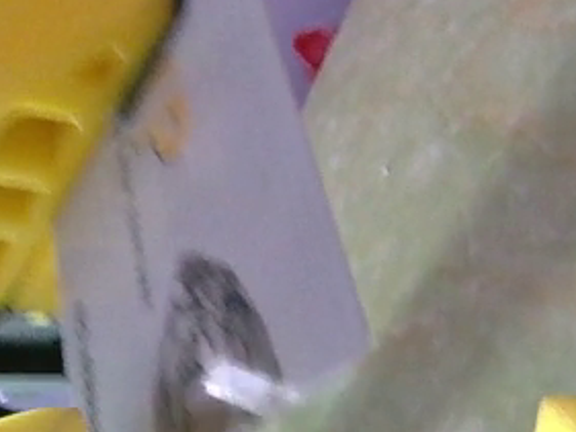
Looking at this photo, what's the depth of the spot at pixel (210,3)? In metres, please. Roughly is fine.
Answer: In camera coordinates, the spot at pixel (210,3) has a depth of 0.10 m.
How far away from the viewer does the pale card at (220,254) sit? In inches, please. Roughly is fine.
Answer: The estimated depth of the pale card at (220,254) from the camera is 4 in.
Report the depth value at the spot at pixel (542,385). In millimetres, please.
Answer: The spot at pixel (542,385) appears at a camera distance of 294 mm.
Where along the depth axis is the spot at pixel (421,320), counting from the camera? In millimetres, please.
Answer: In this image, the depth of the spot at pixel (421,320) is roughly 377 mm.
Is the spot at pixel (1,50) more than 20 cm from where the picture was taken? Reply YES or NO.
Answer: NO
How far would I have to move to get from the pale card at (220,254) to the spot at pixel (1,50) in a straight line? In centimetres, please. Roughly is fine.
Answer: Straight-line distance, the pale card at (220,254) to the spot at pixel (1,50): 4 cm.
